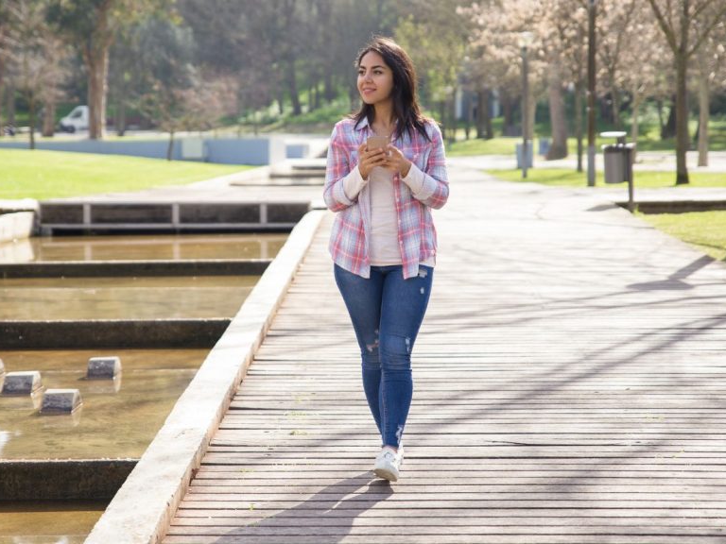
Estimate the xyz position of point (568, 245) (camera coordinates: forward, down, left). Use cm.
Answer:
(1449, -33, -250)

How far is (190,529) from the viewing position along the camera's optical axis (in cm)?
464

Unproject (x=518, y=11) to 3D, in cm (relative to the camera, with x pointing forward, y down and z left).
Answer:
(4069, -890, -531)

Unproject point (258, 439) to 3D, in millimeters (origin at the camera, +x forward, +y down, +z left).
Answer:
(5849, 829, 516)

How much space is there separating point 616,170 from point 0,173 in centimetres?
1782

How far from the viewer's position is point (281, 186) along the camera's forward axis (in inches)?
1177

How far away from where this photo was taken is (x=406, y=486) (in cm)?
513

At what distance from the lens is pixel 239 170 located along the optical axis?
129 ft

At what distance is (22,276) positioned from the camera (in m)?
16.3

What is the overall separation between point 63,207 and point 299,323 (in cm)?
1381

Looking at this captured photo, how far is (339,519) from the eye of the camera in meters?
4.72

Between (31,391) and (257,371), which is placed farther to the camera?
(31,391)

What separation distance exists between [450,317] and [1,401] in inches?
143

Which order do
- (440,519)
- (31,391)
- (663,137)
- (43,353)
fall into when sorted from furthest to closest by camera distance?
1. (663,137)
2. (43,353)
3. (31,391)
4. (440,519)

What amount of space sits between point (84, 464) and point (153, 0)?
51165mm

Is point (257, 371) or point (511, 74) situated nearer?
point (257, 371)

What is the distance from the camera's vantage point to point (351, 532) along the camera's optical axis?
4.59 m

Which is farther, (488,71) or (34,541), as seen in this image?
(488,71)

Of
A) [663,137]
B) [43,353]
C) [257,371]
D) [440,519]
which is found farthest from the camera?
[663,137]

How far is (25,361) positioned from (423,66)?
52.6m

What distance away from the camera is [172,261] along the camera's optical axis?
1638 cm

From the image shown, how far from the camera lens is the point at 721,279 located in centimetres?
1131

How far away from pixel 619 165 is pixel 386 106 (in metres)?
13.6
